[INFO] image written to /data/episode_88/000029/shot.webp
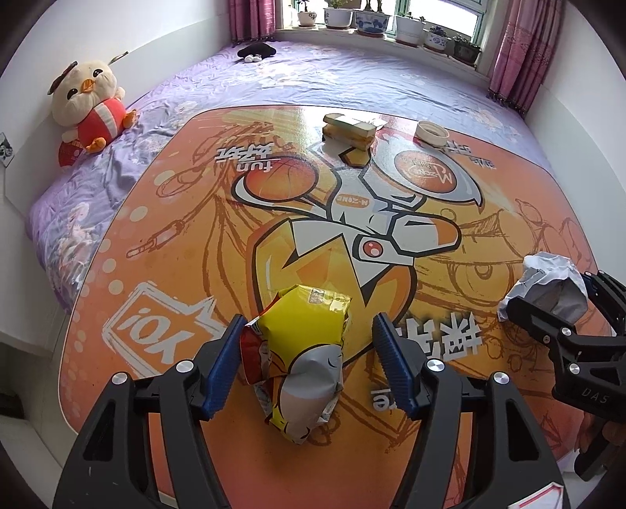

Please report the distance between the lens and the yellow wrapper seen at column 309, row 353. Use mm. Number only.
92
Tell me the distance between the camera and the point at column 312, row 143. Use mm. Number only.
209
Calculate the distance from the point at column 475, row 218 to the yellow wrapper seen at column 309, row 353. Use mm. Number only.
174
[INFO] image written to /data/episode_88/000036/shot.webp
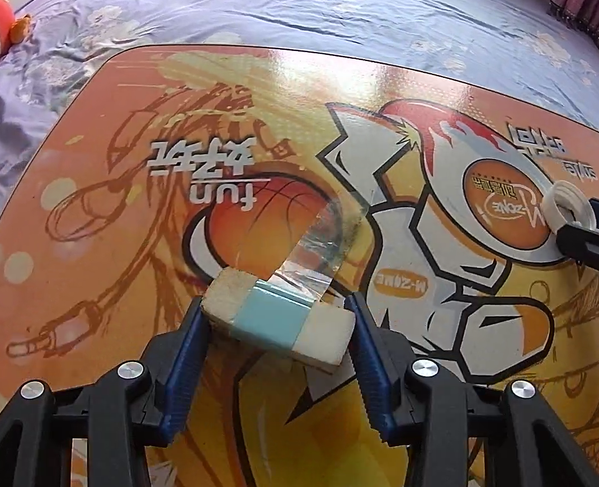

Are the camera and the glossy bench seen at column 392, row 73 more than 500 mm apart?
No.
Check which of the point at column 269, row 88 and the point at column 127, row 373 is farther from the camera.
point at column 269, row 88
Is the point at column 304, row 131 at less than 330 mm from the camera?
Yes.
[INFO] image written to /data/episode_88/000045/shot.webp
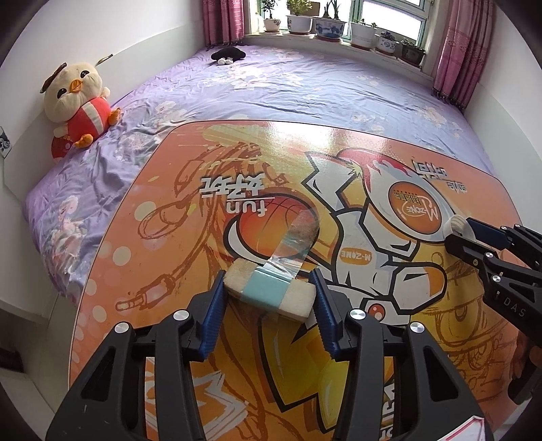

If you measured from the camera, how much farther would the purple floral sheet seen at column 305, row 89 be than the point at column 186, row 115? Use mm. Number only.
125
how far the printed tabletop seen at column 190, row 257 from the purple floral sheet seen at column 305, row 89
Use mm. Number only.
970
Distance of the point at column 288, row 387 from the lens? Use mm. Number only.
91
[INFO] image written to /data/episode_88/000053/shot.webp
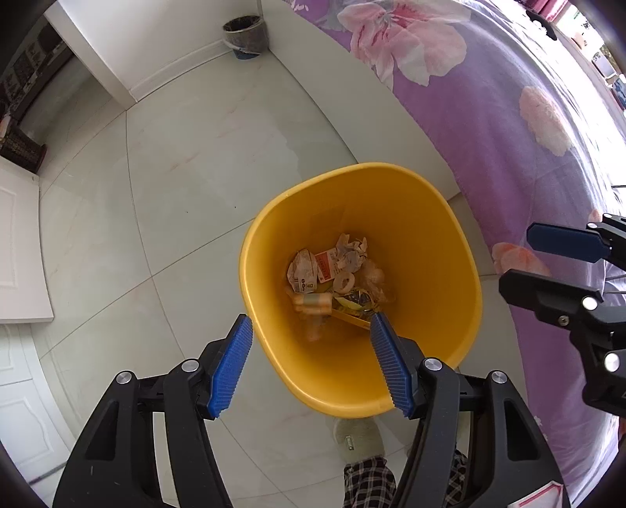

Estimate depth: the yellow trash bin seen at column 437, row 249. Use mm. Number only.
245
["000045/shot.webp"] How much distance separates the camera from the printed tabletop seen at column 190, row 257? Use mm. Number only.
136
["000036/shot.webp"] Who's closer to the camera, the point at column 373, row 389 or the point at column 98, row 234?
point at column 373, row 389
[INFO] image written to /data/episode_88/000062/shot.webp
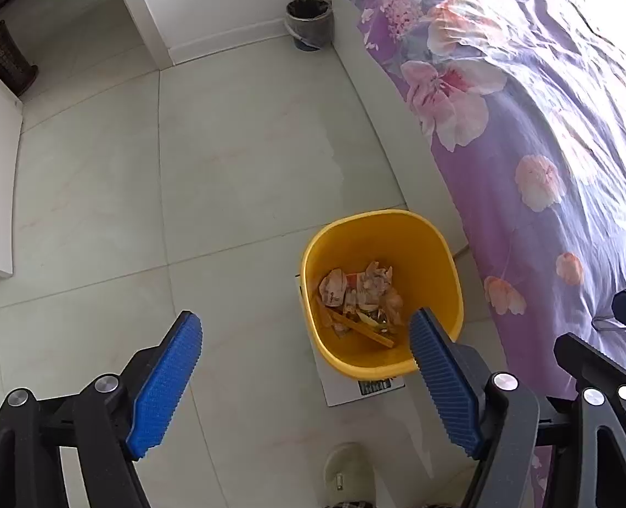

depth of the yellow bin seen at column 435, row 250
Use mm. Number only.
478
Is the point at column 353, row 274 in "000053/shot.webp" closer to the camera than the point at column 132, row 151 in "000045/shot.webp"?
Yes.
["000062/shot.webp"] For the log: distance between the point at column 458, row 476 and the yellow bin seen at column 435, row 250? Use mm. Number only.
649
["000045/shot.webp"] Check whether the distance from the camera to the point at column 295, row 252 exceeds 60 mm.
Yes.
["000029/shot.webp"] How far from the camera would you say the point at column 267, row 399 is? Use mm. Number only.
100
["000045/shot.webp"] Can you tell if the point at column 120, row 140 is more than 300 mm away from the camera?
Yes.
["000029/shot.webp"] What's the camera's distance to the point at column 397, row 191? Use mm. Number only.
177
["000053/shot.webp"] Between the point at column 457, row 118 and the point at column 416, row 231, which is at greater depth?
point at column 416, row 231
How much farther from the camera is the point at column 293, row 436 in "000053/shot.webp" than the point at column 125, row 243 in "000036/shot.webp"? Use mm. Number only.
377
